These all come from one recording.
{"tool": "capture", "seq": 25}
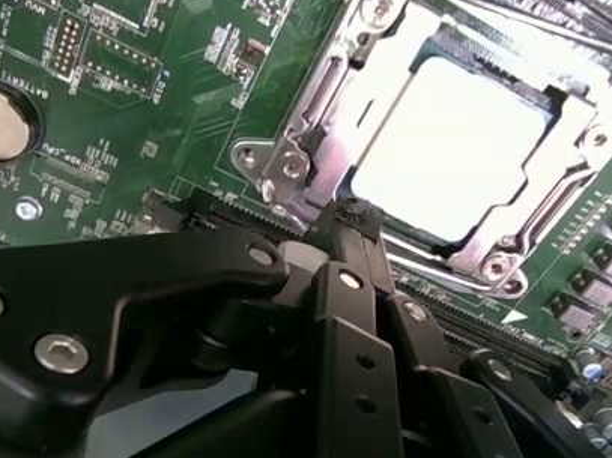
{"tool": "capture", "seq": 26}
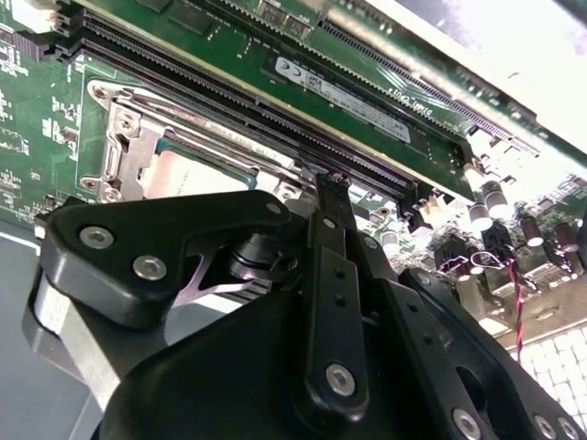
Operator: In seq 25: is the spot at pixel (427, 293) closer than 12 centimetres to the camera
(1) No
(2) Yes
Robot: 1
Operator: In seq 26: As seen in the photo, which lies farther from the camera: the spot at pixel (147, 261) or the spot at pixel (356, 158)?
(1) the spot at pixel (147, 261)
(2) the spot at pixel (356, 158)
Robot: 2
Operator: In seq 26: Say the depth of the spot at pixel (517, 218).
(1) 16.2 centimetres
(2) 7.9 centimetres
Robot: 1
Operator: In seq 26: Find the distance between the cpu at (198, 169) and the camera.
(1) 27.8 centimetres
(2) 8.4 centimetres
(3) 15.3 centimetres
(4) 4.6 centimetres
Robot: 3
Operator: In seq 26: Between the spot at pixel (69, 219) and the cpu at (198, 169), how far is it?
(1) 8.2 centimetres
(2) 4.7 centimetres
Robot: 1
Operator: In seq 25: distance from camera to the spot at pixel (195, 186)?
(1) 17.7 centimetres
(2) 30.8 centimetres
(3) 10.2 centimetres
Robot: 1
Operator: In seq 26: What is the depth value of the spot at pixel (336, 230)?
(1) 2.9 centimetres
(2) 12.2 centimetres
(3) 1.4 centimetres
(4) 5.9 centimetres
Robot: 2
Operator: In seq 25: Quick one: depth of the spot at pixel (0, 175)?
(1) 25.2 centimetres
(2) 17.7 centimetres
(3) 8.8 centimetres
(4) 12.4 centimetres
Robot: 2
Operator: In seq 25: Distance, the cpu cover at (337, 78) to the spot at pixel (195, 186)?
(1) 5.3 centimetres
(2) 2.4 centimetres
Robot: 1
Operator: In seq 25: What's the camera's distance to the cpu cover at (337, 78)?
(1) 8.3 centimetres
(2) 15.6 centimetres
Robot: 2
